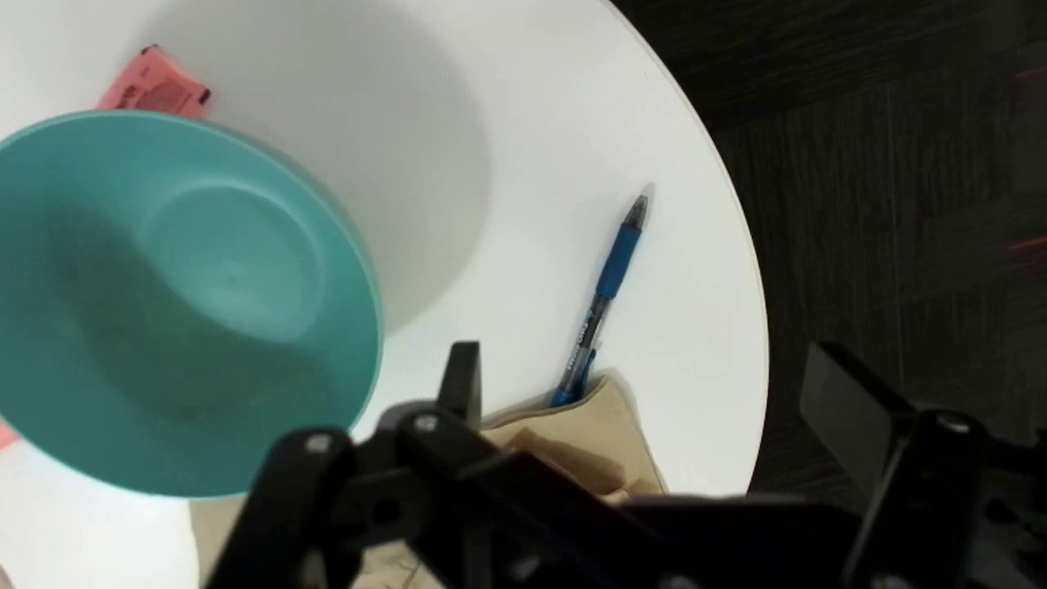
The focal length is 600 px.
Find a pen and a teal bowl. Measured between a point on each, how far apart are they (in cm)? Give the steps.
Pen: at (568, 393), depth ≈ 32.6 cm
Teal bowl: at (190, 307), depth ≈ 30.2 cm
Gap in the image plane ≈ 19.7 cm
Depth gap = 32.6 − 30.2 = 2.4 cm
Straight-line distance = √(gap in the image plane² + depth gap²) = √(19.7² + 2.4²) = 19.8 cm
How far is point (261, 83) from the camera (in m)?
0.27
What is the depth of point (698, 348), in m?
0.33
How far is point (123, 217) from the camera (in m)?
0.28
